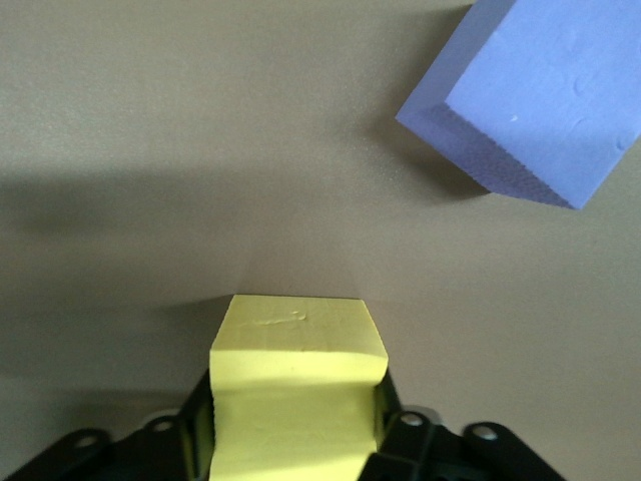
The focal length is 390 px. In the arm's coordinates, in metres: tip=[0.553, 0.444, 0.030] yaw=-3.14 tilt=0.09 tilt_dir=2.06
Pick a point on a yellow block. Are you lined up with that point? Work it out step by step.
Yellow block: pixel (297, 387)
Spot straight below the gripper: (297, 383)
Gap right in the image ≈ 0.000 m
Gap up in the image ≈ 0.015 m
Image right, in the arm's axes = (cos(yaw), sin(yaw)) = (cos(-3.14), sin(-3.14)) = (-1.000, -0.002)
Image up, in the arm's axes = (-sin(yaw), cos(yaw)) = (0.002, -1.000)
Move = gap right * image right + gap up * image up = 0.000 * (-1.000, -0.002) + 0.015 * (0.002, -1.000) = (0.000, -0.015) m
New position = tip + move = (0.553, 0.444) + (0.000, -0.015) = (0.553, 0.429) m
Distance to move = sqrt(0.000^2 + (-0.015)^2) = 0.015 m
Lined up (within 0.02 m)? 0.015 < 0.02, so yes
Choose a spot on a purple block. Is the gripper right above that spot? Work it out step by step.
Purple block: pixel (526, 110)
Spot straight below the gripper: (297, 383)
Gap right in the image ≈ 0.073 m
Gap up in the image ≈ 0.107 m
Image right, in the arm's axes = (cos(yaw), sin(yaw)) = (cos(-3.14), sin(-3.14)) = (-1.000, -0.002)
Image up, in the arm's axes = (-sin(yaw), cos(yaw)) = (0.002, -1.000)
Move = gap right * image right + gap up * image up = 0.073 * (-1.000, -0.002) + 0.107 * (0.002, -1.000) = (-0.073, -0.107) m
New position = tip + move = (0.553, 0.444) + (-0.073, -0.107) = (0.480, 0.337) m
Distance to move = sqrt((-0.073)^2 + (-0.107)^2) = 0.130 m
Lined up (within 0.02 m)? 0.130 >= 0.02, so no
